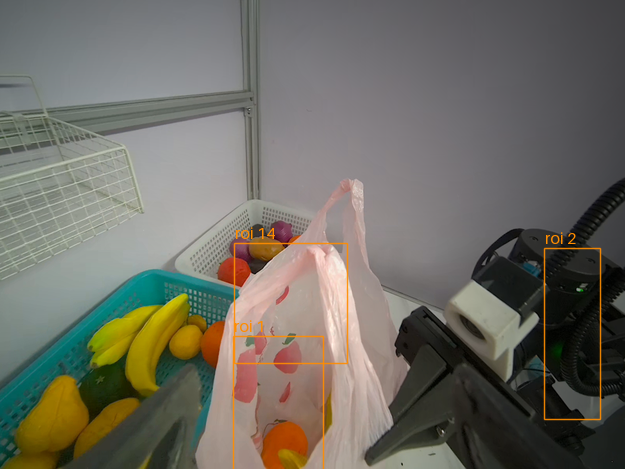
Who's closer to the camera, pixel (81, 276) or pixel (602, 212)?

pixel (602, 212)

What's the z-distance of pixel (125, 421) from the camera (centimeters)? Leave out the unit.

7.3

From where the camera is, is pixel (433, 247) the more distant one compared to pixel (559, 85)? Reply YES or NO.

YES

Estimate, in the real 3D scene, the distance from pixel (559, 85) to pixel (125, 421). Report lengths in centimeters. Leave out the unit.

68.7

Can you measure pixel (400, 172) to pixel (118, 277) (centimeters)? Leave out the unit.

64.3

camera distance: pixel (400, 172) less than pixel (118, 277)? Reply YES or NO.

NO

